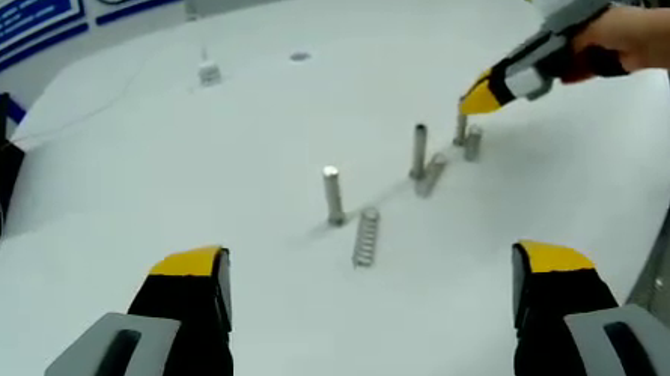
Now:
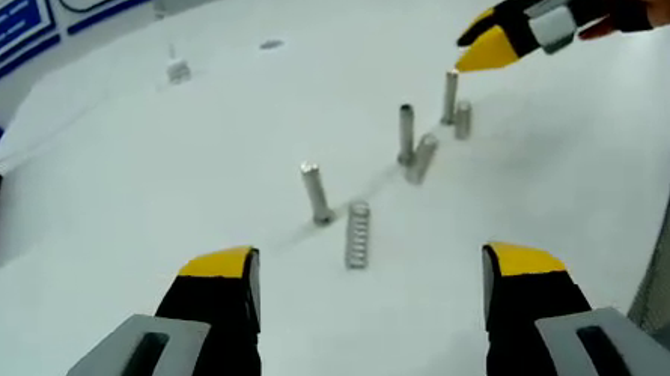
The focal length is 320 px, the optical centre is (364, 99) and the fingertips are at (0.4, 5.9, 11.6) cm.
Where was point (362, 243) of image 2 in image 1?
[370, 244]
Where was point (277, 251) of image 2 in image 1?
[290, 248]
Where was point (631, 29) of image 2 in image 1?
[610, 74]
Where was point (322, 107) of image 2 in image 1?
[344, 119]
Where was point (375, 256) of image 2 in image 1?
[382, 257]
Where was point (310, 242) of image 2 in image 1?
[323, 241]
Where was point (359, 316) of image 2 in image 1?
[361, 310]
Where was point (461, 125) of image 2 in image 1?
[470, 147]
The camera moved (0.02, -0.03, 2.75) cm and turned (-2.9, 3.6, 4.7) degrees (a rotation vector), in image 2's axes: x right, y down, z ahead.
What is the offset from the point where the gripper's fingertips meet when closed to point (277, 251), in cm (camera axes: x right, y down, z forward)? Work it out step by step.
Match in image 1: (290, 248)
Lens distortion: too large to triangulate
Depth ≈ 21.3 cm
Right of the camera ≈ -6.5 cm
Down from the camera ≈ 11.4 cm
From the fingertips = (right, down, depth) - fingertips = (-6.5, 11.4, 21.3) - (0.4, 5.9, 11.6) = (-6.9, 5.5, 9.7) cm
Between the fingers? no
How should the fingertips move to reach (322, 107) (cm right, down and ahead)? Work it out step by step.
Match in image 1: (344, 119)
Lens distortion: small
With the camera's turn undone = (344, 119) rotated by (2.9, -3.6, -4.7) degrees = (325, 105)
Parallax in x = 325 - 322 = 3 px, too small to triangulate
Depth ≈ 36.9 cm
Right of the camera = (x - centre x) × depth / focal length = (322 - 364) × 36.9 / 320 = -4.8 cm
Down from the camera = (y - centre y) × depth / focal length = (107 - 99) × 36.9 / 320 = 0.9 cm
From the fingertips = (right, down, depth) - fingertips = (-4.8, 0.9, 36.9) - (0.4, 5.9, 11.6) = (-5.2, -5.0, 25.3) cm
Between the fingers? no
